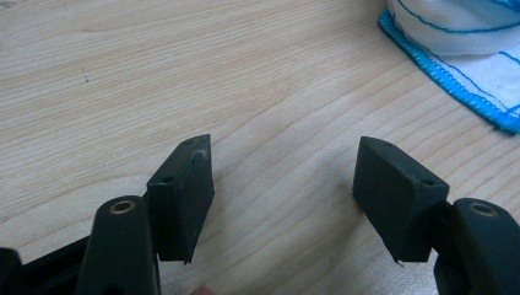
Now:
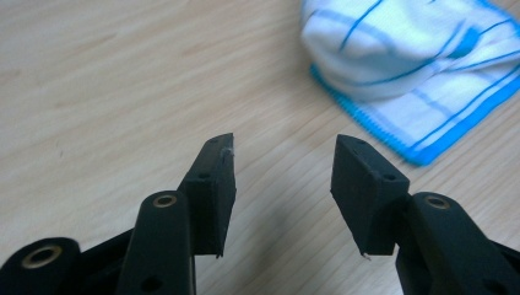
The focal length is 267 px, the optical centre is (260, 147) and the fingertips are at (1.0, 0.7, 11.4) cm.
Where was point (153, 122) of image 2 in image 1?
[195, 57]
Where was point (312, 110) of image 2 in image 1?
[382, 62]
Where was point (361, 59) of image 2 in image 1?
[458, 1]
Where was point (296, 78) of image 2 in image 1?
[362, 28]
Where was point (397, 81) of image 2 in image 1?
[497, 34]
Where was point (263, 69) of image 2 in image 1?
[324, 15]
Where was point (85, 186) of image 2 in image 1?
[112, 117]
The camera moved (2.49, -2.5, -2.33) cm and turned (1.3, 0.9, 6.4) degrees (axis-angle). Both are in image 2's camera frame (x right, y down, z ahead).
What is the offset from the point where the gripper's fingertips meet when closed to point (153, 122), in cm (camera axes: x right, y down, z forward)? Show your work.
In image 1: (195, 57)
Lens distortion: small
With the camera's turn undone = (195, 57) rotated by (-1.3, -0.9, -6.4) degrees = (182, 71)
Shift in y = 71 − 122 = -51 px
Pixels from centre = 71 − 147 = -76 px
Depth = (focal length × move down − pixels from centre × move ahead) / shift = (267 × (-2.5) − (-76) × (-2.33)) / (-51) = (-667.5 − 177.08) / (-51) = -844.58 / (-51) = 16.6 cm
Right of the camera = (x − centre x) × depth / focal length = (153 − 260) × 16.6 / 267 = -6.7 cm
Down from the camera = (y − centre y) × depth / focal length = (122 − 147) × 16.6 / 267 = -1.6 cm
Offset = (right, down, depth) − fingertips = (-6.7, -1.6, 16.6) − (1.0, 0.7, 11.4) = (-7.7, -2.3, 5.2) cm
If I closed now, would that point be between the fingertips? no
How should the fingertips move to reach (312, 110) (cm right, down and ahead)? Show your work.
In image 1: (382, 62)
Lens distortion: small
With the camera's turn undone = (382, 62) rotated by (-1.3, -0.9, -6.4) degrees = (366, 57)
Shift in x = 366 − 312 = 54 px
Pixels from centre = 366 − 260 = 106 px
Depth = (focal length × move right − pixels from centre × move ahead) / shift = (267 × 2.49 − 106 × (-2.33)) / 54 = (664.83 − (-246.98)) / 54 = 911.81 / 54 = 16.9 cm
Right of the camera = (x − centre x) × depth / focal length = (312 − 260) × 16.9 / 267 = 3.3 cm
Down from the camera = (y − centre y) × depth / focal length = (110 − 147) × 16.9 / 267 = -2.3 cm
Offset = (right, down, depth) − fingertips = (3.3, -2.3, 16.9) − (1.0, 0.7, 11.4) = (2.3, -3.0, 5.5) cm
If I closed now, would that point be between the fingertips? no
